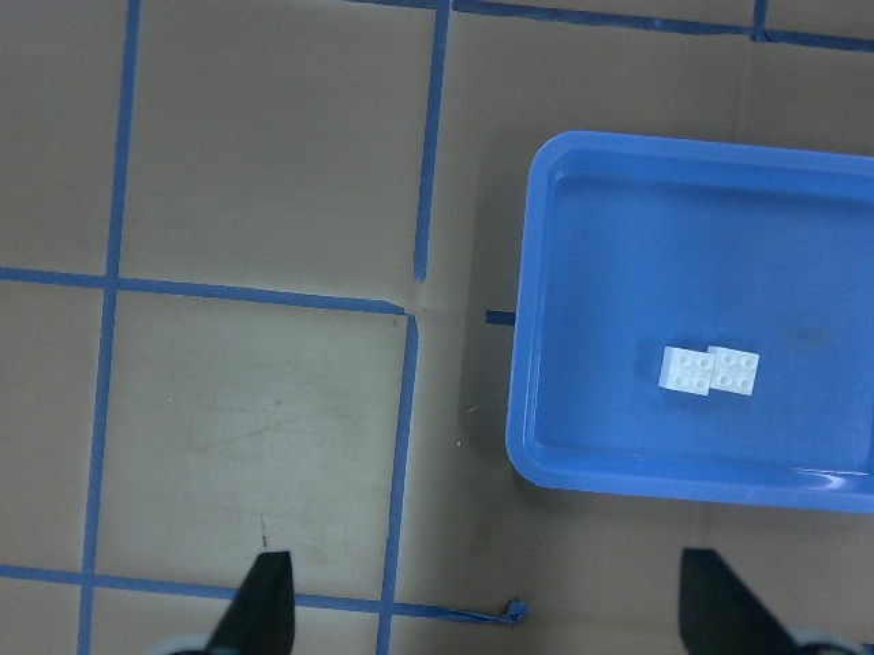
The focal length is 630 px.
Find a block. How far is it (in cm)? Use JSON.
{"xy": [687, 369], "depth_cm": 48.0}
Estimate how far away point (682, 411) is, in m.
0.50
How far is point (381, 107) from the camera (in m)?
0.50
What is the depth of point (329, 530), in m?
0.51
